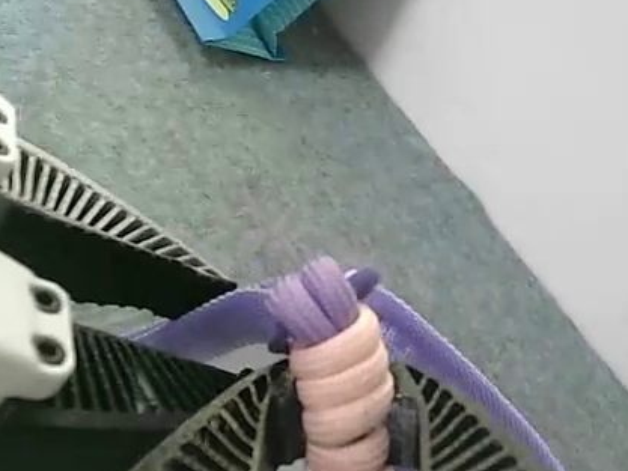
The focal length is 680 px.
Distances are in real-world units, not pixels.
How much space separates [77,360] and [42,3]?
0.50 m

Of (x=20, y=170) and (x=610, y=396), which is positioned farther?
(x=610, y=396)

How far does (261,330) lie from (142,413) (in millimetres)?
47

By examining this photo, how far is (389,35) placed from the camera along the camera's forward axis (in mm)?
634

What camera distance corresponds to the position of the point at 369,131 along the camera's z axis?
0.60 meters

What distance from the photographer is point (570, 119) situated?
50.5 cm

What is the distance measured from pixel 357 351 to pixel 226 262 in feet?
1.10

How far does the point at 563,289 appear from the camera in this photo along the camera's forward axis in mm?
536

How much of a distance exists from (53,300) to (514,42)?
489 millimetres

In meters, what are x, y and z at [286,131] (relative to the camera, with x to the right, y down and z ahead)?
(-0.022, -0.085, 0.559)

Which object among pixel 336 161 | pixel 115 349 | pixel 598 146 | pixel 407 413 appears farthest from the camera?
pixel 336 161

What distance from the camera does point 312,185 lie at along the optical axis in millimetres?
527

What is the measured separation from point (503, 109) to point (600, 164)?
3.83 inches

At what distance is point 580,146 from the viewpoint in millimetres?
502

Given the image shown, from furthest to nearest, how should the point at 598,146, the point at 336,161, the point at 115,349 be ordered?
the point at 336,161
the point at 598,146
the point at 115,349

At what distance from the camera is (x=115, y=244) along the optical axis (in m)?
0.16

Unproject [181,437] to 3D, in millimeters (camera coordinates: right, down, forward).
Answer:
(-19, 30, 103)

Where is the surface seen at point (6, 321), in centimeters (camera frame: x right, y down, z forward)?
(-4.4, 1.2, 10.4)

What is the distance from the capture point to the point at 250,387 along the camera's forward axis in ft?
0.40

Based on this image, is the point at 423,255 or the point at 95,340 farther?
the point at 423,255

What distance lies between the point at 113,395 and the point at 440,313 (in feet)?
1.26

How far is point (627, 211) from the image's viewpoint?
18.97 inches

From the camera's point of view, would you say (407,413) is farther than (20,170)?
No
